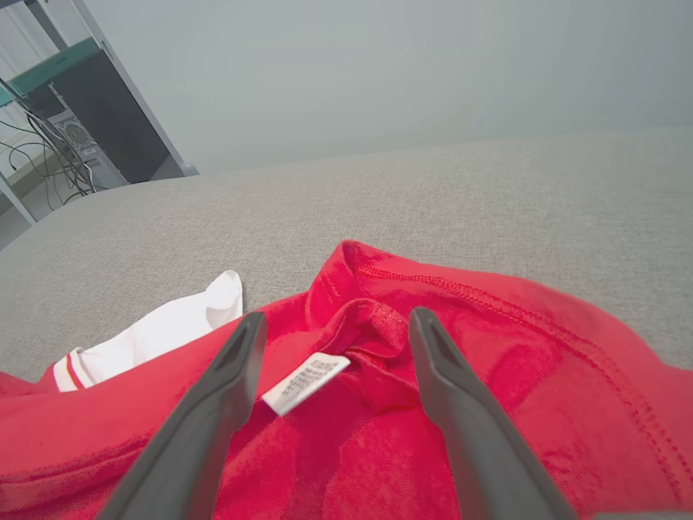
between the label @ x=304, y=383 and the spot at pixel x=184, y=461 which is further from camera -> the label @ x=304, y=383
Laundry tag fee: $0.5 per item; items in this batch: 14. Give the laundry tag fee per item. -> $0.5 per item
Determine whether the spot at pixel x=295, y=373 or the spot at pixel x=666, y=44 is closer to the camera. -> the spot at pixel x=295, y=373
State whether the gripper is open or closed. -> It is open.
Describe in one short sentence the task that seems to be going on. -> The gripper seems to be handling a piece of red fabric.
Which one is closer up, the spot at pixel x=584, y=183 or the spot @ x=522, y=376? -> the spot @ x=522, y=376
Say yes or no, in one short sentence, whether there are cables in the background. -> Yes, there are cables in the background at the upper left.
